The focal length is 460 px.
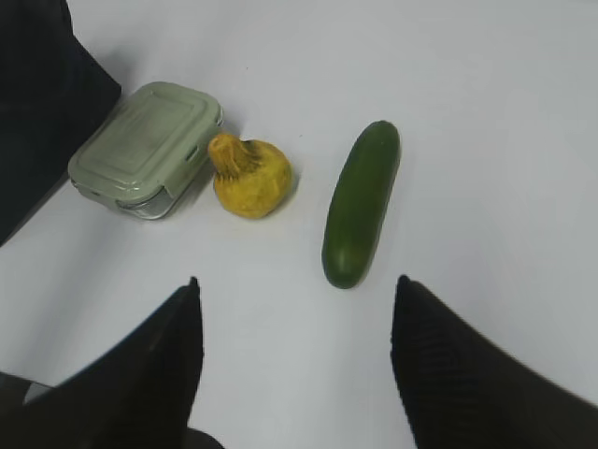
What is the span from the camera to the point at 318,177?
1.527 feet

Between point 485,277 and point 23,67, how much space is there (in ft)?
1.387

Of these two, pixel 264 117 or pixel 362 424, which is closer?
pixel 362 424

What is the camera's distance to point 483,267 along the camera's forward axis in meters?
0.387

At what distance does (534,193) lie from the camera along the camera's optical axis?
0.423m

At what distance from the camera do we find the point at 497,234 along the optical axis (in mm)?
403

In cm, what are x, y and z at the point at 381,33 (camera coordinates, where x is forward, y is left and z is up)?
(58.9, -10.3, 22.3)

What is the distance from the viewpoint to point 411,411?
10.4 centimetres

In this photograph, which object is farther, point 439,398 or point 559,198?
point 559,198

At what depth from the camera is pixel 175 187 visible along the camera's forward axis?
425 mm

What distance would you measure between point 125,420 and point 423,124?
467 mm

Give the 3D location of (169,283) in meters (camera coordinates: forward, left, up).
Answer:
(0.412, 0.118, -0.069)

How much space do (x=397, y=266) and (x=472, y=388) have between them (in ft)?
1.083

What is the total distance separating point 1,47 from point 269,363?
0.320 meters

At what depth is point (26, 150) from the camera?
1.460 ft

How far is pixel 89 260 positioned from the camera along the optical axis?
17.11 inches

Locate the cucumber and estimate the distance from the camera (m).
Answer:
[361,201], 0.394 m

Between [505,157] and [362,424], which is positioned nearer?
[362,424]
